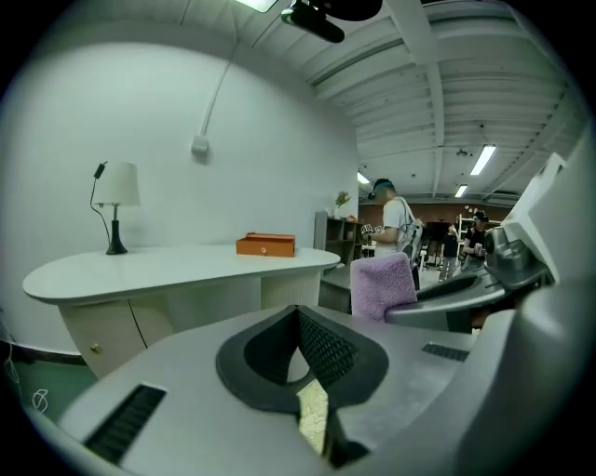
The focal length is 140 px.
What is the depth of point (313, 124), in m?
1.191
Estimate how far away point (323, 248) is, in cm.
126.2
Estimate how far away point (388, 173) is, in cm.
309.7
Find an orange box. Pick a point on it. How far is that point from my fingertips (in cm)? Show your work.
Where the fingertips would meet: at (305, 302), depth ≈ 11.0 cm
Orange box: at (265, 244), depth ≈ 55.3 cm
Forward = object depth - fingertip depth = 55.3 - 11.0 = 44.3 cm
Right of the fingertips ≈ -12.6 cm
Down from the fingertips ≈ -2.3 cm
Straight-line distance = √(forward² + right² + down²) = √(44.3² + (-12.6)² + (-2.3)²) = 46.1 cm
